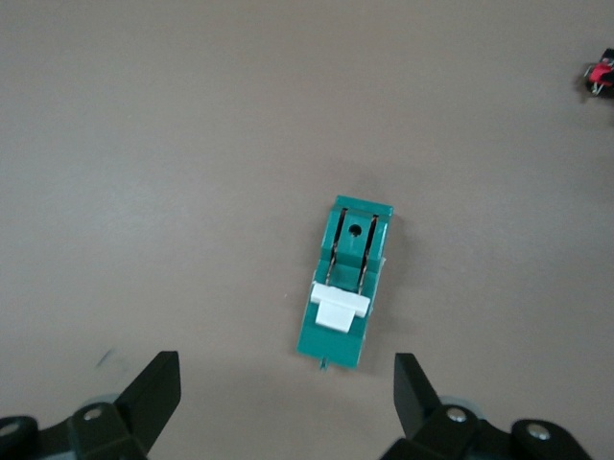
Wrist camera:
> Camera-wise, the point at <586, 69> or the point at <63, 163>, which is closer? Tell me briefly.
The point at <586, 69> is in front.
> how far is the point at <462, 273> from the point at <430, 195> in real life
No need to be exact. Tell me briefly.
It's about 7 cm.
> Based on this photo, what's the distance between the point at <586, 69> and the point at <335, 275>? No need to be exact. Tell me briefly.
Around 26 cm.
